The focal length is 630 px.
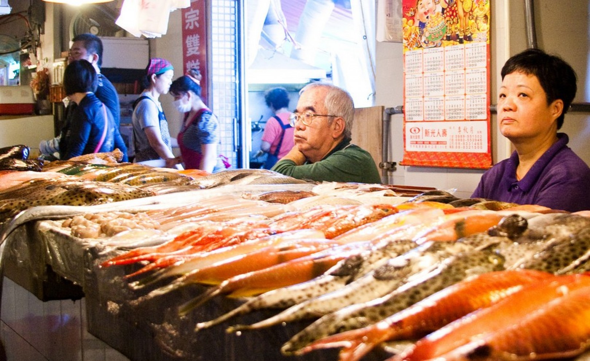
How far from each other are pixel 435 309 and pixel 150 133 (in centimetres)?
726

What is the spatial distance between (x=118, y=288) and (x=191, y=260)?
272 millimetres

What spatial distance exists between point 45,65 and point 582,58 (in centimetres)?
987

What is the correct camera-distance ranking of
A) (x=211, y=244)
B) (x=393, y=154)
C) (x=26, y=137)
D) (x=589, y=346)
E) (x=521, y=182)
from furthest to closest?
1. (x=26, y=137)
2. (x=393, y=154)
3. (x=521, y=182)
4. (x=211, y=244)
5. (x=589, y=346)

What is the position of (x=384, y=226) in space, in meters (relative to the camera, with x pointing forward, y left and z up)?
(1.51, -0.21, -0.11)

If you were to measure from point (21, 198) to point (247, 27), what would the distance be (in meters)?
5.51

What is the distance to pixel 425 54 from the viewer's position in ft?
16.2

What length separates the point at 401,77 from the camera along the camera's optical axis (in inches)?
214

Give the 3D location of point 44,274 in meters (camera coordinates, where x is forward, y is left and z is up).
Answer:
(2.13, 0.84, -0.32)

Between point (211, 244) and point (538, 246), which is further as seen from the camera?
point (211, 244)

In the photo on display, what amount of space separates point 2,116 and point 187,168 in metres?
4.92

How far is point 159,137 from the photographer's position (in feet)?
25.9

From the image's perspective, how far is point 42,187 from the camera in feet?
8.94

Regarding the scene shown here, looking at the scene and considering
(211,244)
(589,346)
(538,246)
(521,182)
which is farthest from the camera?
(521,182)

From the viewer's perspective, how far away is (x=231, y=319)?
1.08m

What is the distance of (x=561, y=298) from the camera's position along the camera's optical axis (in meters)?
0.78

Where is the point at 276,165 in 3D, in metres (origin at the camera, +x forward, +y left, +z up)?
(3.94, 0.11, 0.10)

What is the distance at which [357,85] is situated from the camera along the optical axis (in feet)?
21.2

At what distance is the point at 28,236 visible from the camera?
7.28 ft

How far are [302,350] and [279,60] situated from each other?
8.08 meters

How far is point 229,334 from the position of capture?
1.16 m

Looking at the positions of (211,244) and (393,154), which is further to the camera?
(393,154)
